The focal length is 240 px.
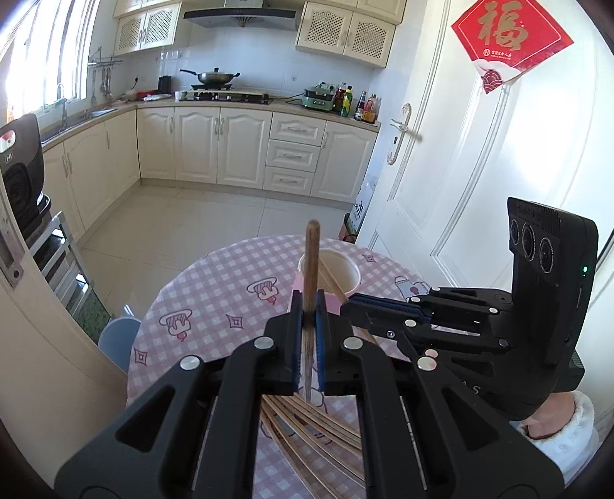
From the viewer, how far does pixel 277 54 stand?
158.4 centimetres

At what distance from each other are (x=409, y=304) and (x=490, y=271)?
1.463 ft

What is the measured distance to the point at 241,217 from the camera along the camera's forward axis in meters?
1.69

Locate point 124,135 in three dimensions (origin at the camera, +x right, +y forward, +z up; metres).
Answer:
(-1.448, 1.301, 0.875)

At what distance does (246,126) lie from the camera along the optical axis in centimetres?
156.0

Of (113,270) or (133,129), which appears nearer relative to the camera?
(113,270)

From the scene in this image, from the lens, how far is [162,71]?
5.008 feet

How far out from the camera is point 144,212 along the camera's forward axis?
4.912 ft

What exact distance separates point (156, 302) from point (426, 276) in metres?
0.67

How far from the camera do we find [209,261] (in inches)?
15.72

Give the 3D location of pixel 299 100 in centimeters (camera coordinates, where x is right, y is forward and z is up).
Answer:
(-7.2, 181.3, 130.9)

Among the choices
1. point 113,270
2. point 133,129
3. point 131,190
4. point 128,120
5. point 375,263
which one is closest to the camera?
point 375,263

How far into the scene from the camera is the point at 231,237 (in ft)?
4.93

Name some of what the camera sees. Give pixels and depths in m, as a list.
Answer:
- white door [461,161]: 0.497 m
- pale blue stool [120,339]: 0.631 m

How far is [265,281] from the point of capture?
39.1 centimetres

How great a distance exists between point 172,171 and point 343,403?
2115 mm

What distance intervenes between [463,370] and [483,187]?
54.0 cm

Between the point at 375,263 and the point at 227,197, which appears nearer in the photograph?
the point at 375,263
